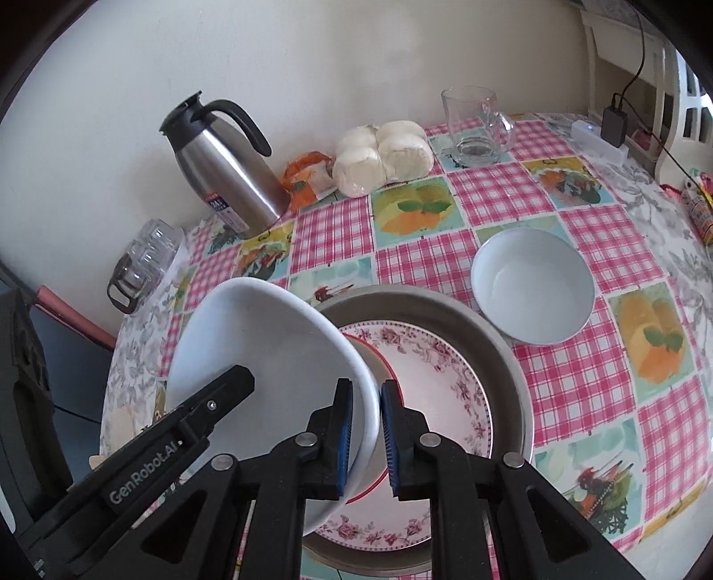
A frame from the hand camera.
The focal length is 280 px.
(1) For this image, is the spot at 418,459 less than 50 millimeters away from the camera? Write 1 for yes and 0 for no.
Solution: 0
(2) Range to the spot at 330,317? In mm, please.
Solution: 240 millimeters
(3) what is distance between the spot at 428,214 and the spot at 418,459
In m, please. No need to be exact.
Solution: 0.31 meters
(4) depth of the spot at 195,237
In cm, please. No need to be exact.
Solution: 57 centimeters
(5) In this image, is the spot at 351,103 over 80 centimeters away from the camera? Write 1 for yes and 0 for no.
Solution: 0
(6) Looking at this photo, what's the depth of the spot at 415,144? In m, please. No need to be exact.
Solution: 0.31 meters
